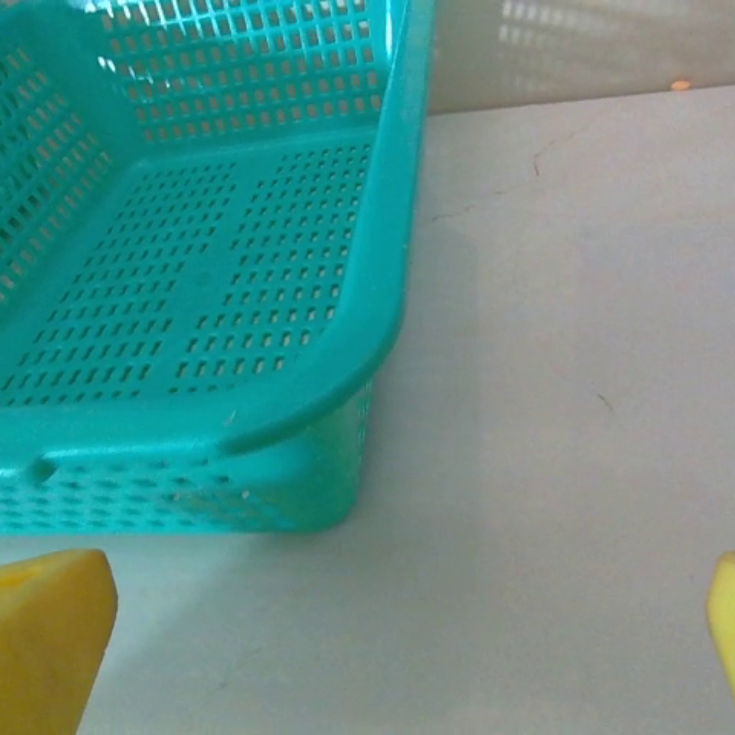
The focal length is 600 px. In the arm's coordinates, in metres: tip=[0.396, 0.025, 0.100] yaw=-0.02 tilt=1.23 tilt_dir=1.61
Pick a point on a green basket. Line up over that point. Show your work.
Green basket: at (166, 187)
Spot straight below the gripper: (462, 725)
Error right in the picture ~ -0.173 m
Error up in the picture ~ 0.309 m
Picture right, in the arm's axes = (cos(yaw), sin(yaw)) = (cos(-0.02), sin(-0.02)) = (1.000, -0.020)
Picture up, in the arm's axes = (-sin(yaw), cos(yaw)) = (0.020, 1.000)
Move = error right * picture right + error up * picture up = -0.173 * (1.000, -0.020) + 0.309 * (0.020, 1.000) = (-0.167, 0.312) m
New position = tip + move = (0.396, 0.025) + (-0.167, 0.312) = (0.229, 0.337) m
Distance to move = sqrt((-0.167)**2 + 0.312**2) = 0.354 m
Lined up before moving (within 0.02 m)? 0.354 >= 0.02, so no
